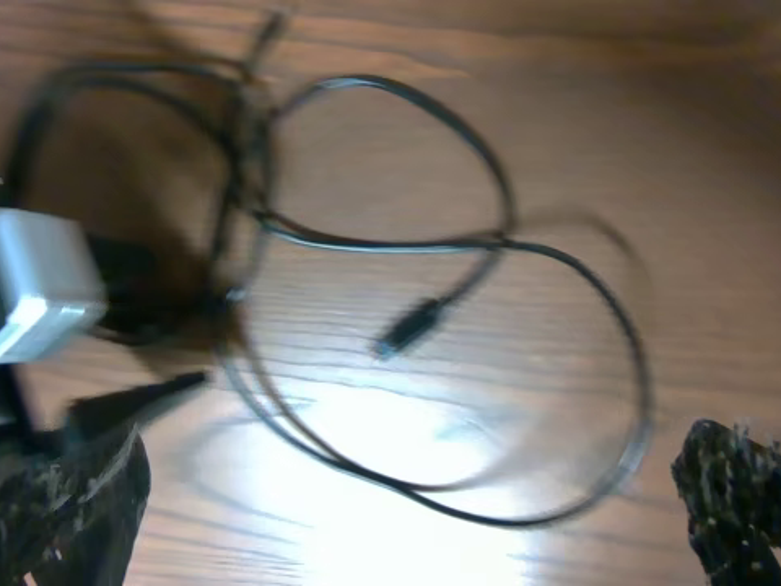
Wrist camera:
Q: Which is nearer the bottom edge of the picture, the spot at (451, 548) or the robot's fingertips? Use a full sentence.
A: The spot at (451, 548) is nearer the bottom of the picture than the robot's fingertips.
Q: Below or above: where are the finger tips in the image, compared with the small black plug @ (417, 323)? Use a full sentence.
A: The finger tips appear below the small black plug @ (417, 323) in the image.
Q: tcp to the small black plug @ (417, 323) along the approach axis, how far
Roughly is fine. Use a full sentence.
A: Depth-wise, along the approach, the small black plug @ (417, 323) lies in front of the fingers by 7 inches.
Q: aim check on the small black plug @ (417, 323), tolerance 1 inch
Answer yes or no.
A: no
